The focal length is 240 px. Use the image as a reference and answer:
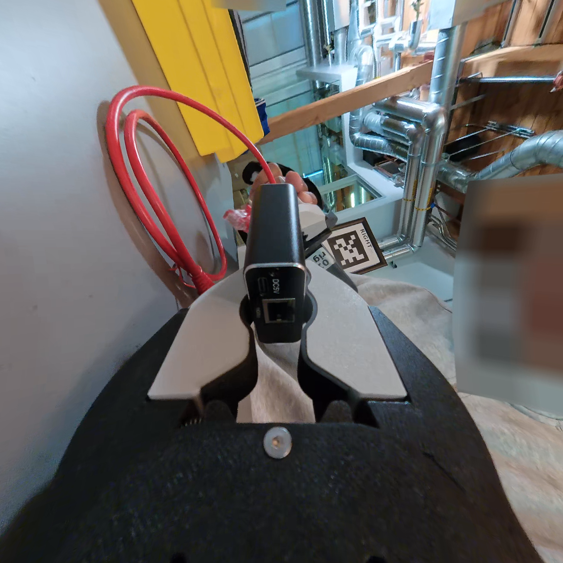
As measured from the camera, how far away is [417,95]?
113.13 inches

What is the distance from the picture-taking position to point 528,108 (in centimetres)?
228.3

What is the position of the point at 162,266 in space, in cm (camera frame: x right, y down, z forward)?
(-7.7, -0.9, 15.2)

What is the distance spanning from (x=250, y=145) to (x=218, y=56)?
17.4cm

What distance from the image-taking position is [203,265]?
225 mm

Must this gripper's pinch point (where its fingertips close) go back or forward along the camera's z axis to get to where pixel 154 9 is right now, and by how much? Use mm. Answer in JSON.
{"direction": "forward", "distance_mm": 129}

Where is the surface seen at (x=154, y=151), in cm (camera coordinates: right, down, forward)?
(-10.7, -10.9, 19.9)

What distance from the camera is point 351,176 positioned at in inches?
161.70

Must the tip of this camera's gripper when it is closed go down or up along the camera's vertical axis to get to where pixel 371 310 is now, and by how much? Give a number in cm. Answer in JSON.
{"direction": "down", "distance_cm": 2.1}

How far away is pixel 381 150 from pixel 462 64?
3.912ft

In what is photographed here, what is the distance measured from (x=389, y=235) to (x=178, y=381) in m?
3.976

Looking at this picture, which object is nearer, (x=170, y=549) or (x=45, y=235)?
(x=170, y=549)

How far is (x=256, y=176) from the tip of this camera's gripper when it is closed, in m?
0.168

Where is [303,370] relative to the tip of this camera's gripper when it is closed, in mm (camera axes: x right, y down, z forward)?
(8, 37, -72)

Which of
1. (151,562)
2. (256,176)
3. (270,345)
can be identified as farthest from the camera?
(270,345)

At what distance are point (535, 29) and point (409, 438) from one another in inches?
145.55

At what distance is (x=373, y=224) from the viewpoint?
3425 mm

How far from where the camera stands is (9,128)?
8.2 centimetres

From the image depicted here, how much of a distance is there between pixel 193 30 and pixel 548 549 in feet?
2.018

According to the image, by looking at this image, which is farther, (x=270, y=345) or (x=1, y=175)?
(x=270, y=345)

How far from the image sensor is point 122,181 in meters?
0.132

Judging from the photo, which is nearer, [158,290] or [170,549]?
[170,549]

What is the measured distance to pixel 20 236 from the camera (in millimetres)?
75

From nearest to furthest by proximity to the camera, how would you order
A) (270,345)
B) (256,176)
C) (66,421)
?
(66,421)
(256,176)
(270,345)

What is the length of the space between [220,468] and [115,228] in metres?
0.121

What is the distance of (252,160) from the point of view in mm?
4374

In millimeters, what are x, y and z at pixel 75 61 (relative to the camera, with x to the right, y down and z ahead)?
(-115, -123, 132)
